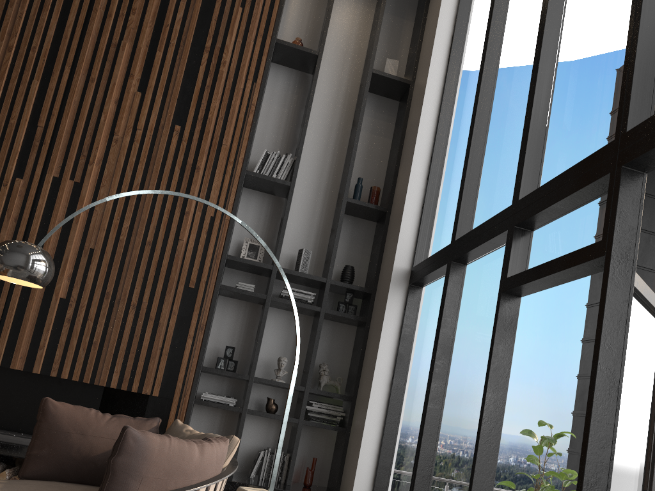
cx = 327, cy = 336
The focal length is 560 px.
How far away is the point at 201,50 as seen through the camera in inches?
197

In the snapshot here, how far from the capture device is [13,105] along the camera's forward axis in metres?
4.64

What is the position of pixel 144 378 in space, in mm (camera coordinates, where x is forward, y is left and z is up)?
(4625, 1514, -343)

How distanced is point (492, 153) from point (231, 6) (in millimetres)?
2903

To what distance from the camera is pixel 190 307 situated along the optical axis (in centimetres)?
476

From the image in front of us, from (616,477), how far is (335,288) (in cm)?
350

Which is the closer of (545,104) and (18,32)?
(545,104)

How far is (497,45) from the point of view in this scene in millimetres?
4293

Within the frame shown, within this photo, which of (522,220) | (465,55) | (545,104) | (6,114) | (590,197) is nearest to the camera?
(590,197)

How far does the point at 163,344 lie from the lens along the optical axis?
4.68m

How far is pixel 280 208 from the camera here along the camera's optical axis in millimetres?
5514

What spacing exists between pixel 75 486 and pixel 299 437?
205 cm

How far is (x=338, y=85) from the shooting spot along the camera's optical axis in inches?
227

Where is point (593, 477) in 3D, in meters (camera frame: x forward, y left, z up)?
(2.18, -1.04, -0.55)

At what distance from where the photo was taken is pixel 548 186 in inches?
115

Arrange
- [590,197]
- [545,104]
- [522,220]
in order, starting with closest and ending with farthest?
[590,197] → [522,220] → [545,104]

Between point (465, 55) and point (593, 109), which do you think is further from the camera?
point (465, 55)

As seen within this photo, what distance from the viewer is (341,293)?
5502mm

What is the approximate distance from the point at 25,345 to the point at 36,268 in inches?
71.0

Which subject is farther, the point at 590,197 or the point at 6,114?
the point at 6,114

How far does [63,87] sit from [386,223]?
119 inches

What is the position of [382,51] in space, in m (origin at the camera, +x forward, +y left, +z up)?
(5.92, -0.58, 3.02)

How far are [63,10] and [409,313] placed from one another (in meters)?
3.95
